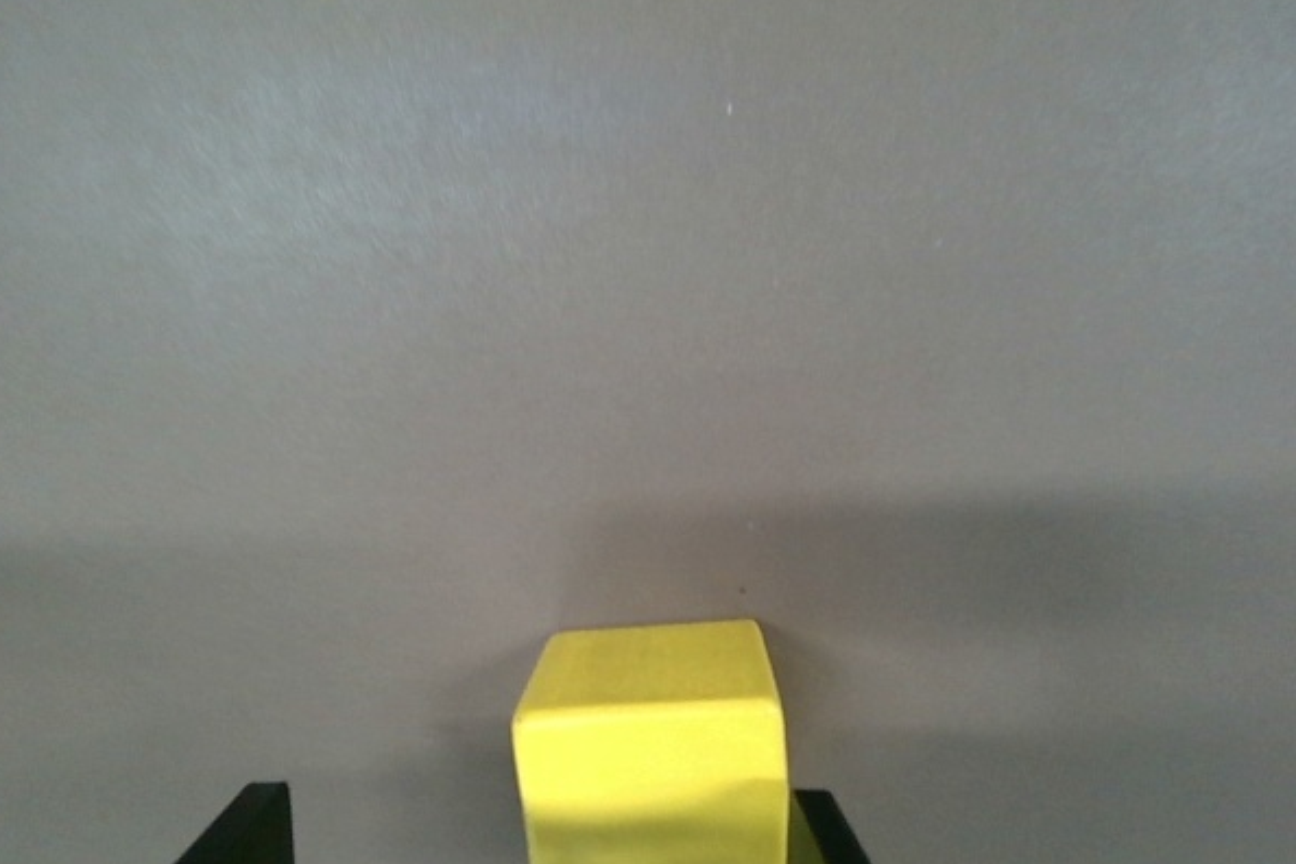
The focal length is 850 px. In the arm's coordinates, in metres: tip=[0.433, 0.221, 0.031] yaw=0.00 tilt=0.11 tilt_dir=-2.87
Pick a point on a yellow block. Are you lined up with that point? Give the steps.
Yellow block: at (660, 817)
Going straight down, the gripper lands at: (547, 810)
Gap right in the picture ≈ 0.022 m
Gap up in the picture ≈ 0.006 m
Picture right, in the arm's axes = (cos(yaw), sin(yaw)) = (cos(0.00), sin(0.00)) = (1.000, 0.000)
Picture up, in the arm's axes = (-sin(yaw), cos(yaw)) = (0.000, 1.000)
Move = gap right * picture right + gap up * picture up = 0.022 * (1.000, 0.000) + 0.006 * (0.000, 1.000) = (0.022, 0.006) m
Target = tip + move = (0.433, 0.221) + (0.022, 0.006) = (0.455, 0.227) m
Length of the move = sqrt(0.022^2 + 0.006^2) = 0.023 m
Lined up (within 0.02 m)? 0.023 >= 0.02, so no
